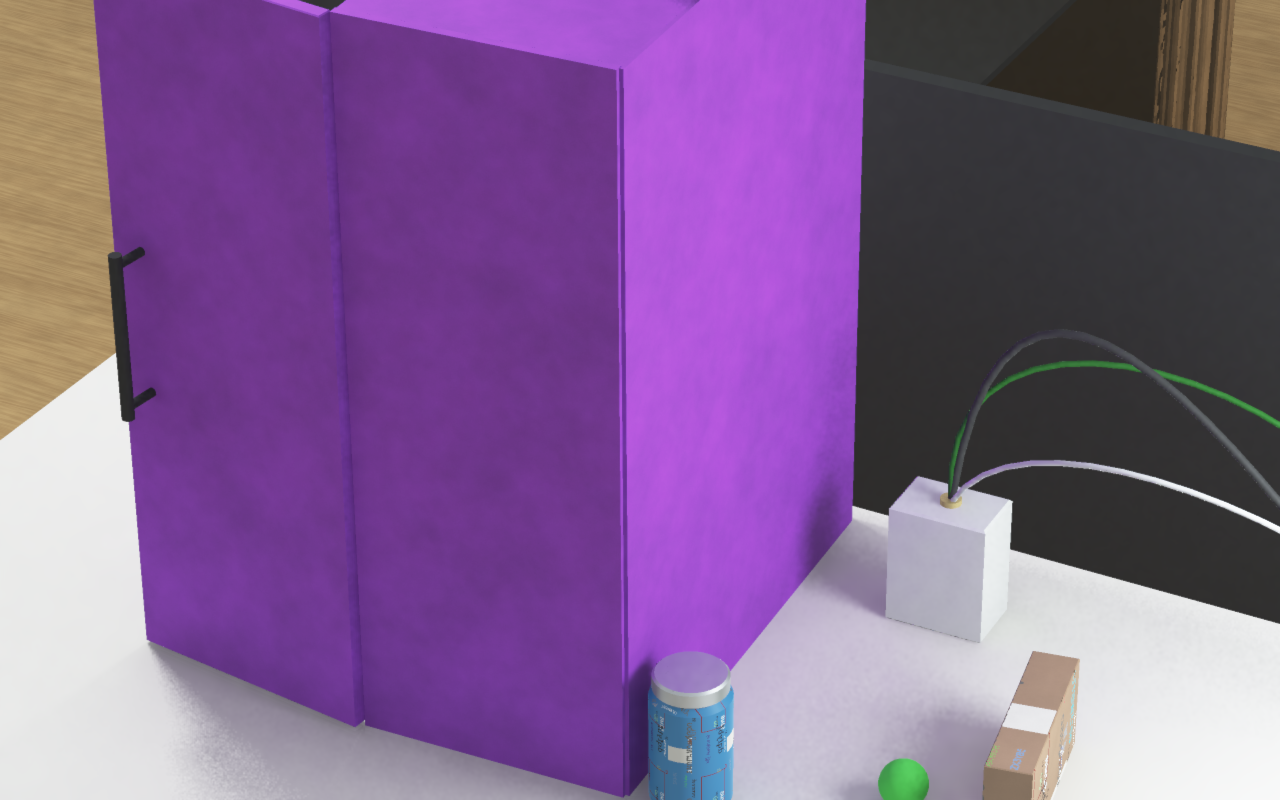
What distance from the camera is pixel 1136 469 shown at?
3.599m

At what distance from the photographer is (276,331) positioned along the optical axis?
118.51 inches

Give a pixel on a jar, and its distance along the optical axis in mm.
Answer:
(690,728), 3003 mm

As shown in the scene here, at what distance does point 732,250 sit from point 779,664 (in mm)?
397

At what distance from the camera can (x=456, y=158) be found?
2.856 metres

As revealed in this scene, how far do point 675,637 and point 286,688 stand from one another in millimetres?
332

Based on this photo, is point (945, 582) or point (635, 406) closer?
point (635, 406)

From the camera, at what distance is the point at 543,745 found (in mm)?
3089

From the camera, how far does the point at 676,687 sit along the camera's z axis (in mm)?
2999

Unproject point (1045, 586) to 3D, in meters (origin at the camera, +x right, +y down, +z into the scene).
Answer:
(0.345, 0.159, 3.336)

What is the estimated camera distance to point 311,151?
9.524ft

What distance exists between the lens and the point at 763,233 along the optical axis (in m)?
3.079

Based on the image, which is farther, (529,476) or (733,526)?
(733,526)

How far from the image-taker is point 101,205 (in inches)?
214.08

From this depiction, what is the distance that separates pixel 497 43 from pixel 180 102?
0.299 metres

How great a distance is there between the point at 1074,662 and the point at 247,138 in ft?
2.525

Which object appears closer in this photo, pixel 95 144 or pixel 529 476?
pixel 529 476

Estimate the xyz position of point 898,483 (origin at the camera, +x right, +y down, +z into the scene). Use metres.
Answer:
(0.247, 0.080, 3.741)
